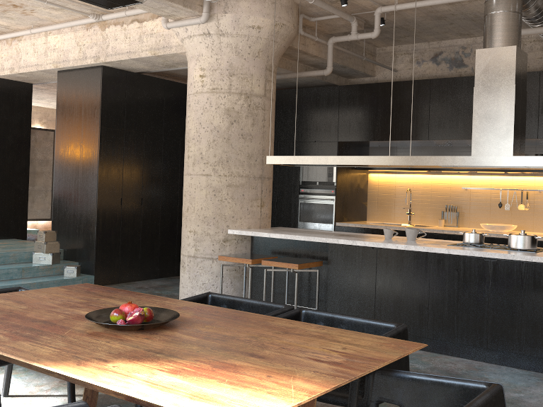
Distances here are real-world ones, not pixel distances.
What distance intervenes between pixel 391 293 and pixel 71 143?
532 centimetres

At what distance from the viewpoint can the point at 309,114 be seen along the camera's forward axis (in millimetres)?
9719

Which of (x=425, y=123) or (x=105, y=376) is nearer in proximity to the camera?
(x=105, y=376)

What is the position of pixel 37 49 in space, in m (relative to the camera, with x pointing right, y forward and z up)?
(-3.40, 9.28, 2.24)

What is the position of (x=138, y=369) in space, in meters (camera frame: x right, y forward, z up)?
(-0.48, 2.32, -0.60)

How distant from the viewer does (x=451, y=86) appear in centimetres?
834

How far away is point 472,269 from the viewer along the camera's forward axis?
5.40 m

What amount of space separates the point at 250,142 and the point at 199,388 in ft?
17.4

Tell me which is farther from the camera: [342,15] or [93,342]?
[342,15]

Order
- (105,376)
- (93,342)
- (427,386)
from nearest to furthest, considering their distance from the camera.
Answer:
(105,376) < (427,386) < (93,342)

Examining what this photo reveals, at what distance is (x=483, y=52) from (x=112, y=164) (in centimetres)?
530

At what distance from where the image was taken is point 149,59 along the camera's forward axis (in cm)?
809

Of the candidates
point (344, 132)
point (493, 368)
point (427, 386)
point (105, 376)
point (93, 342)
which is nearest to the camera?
point (105, 376)

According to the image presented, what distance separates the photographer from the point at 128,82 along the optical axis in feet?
29.5

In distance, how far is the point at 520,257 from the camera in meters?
5.15

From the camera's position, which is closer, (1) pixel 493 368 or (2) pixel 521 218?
(1) pixel 493 368

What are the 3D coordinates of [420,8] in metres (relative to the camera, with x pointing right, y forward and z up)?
(1.89, 7.85, 2.49)

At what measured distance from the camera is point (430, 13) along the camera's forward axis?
26.4ft

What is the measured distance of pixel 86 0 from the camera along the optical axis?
5.65 metres

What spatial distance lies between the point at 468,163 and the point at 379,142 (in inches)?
145

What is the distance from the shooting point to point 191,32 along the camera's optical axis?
7203 millimetres

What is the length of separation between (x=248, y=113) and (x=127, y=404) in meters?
3.93

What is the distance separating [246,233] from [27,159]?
210 inches
